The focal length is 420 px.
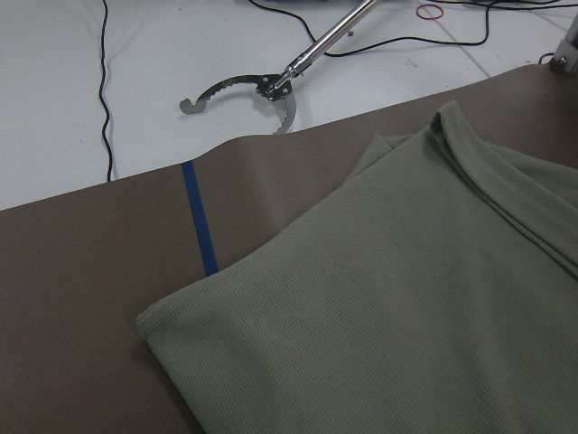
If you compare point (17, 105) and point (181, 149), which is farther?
point (17, 105)

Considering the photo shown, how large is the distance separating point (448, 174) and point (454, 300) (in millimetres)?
110

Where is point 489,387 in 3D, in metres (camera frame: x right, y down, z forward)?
(0.121, 0.101, 0.253)

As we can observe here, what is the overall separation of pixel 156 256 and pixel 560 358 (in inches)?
11.03

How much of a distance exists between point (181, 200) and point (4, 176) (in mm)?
309

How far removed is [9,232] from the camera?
337 millimetres

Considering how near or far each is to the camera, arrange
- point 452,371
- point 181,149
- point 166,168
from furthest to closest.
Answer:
point 181,149
point 166,168
point 452,371

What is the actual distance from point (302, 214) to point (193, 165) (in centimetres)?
10.7

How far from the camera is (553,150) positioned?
35.3 centimetres

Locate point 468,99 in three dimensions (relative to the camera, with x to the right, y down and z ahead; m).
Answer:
(0.167, -0.113, 0.393)

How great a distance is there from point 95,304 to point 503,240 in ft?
0.978

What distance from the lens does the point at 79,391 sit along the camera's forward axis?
26.5cm

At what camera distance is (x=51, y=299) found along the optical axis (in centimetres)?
30.2

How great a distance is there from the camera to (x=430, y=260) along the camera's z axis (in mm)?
302

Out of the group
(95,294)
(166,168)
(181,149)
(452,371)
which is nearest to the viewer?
(452,371)

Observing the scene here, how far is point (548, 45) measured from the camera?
0.596 metres

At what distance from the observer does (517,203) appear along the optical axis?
0.325m

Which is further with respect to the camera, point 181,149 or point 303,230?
point 181,149

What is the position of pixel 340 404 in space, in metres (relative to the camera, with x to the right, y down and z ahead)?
(0.031, 0.111, 0.253)

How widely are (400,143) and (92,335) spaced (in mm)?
286

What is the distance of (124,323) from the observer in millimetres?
289

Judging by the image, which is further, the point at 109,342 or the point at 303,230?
the point at 303,230

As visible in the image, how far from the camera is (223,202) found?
1.117 ft
